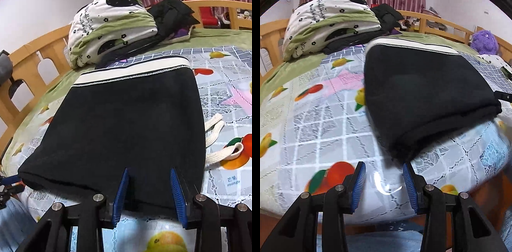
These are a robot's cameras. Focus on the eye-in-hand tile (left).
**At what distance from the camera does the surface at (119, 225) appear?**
~5.3 inches

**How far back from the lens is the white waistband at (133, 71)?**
~10.0 inches

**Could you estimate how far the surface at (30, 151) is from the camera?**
~14.2 inches

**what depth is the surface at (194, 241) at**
~3.6 inches

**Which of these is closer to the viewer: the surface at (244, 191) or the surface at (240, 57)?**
The surface at (244, 191)

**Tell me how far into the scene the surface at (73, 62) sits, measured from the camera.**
~33.3 inches

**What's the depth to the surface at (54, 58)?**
~32.6 inches

